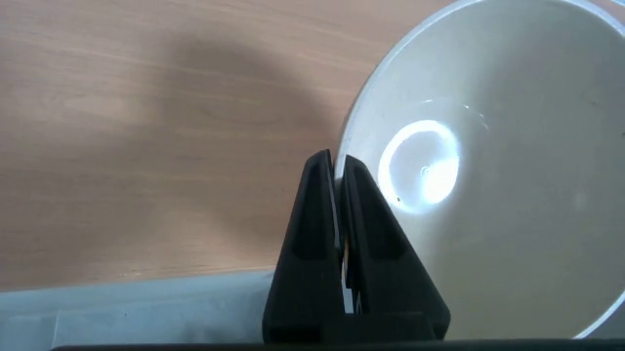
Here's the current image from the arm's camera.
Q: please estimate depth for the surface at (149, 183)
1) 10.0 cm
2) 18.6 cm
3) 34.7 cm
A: 2)
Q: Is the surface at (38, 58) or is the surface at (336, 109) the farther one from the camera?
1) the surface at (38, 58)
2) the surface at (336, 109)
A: 2)
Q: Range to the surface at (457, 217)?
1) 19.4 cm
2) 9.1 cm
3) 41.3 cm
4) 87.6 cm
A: 1)
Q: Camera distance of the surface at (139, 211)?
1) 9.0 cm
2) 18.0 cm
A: 2)
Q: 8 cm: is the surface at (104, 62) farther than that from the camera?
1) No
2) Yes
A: 2)
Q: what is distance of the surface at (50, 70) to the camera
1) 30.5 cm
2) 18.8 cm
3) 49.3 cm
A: 2)
